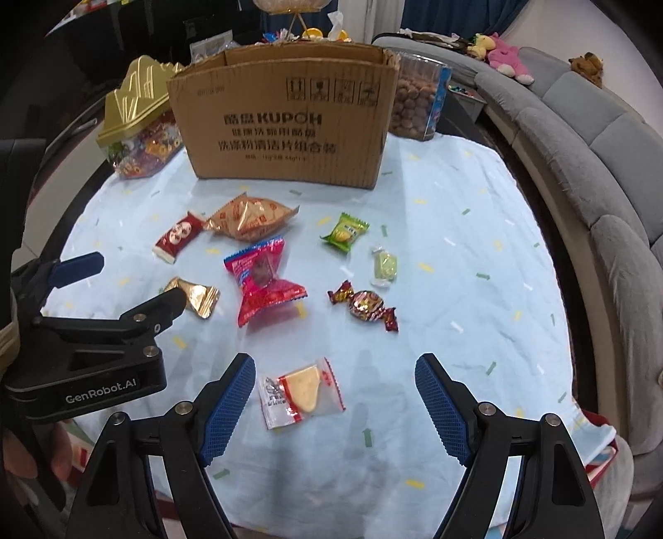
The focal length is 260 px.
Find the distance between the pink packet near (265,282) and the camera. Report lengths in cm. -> Around 18.6 cm.
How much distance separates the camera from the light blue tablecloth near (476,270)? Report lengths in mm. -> Around 233 mm.
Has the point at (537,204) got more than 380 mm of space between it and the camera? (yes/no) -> Yes.
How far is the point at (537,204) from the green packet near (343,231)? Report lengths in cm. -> Around 119.8 cm.
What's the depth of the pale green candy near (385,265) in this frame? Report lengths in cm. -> Around 22.0 cm.
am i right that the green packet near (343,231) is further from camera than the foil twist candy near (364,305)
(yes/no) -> Yes.
